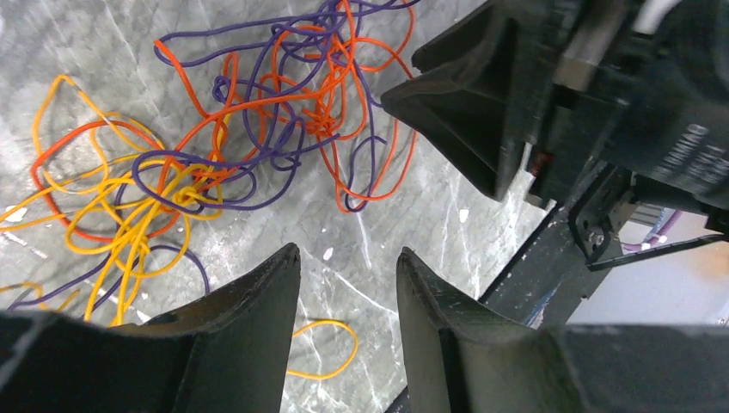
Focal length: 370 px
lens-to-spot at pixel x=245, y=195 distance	19.0 cm.
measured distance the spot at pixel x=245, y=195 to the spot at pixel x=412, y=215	10.9 cm.
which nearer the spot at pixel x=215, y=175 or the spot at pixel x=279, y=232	The spot at pixel x=215, y=175.
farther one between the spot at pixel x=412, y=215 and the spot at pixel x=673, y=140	The spot at pixel x=412, y=215.
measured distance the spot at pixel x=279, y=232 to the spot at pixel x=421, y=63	11.9 cm.
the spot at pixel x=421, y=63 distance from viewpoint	19.7 cm.
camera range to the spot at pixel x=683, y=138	9.8 cm.
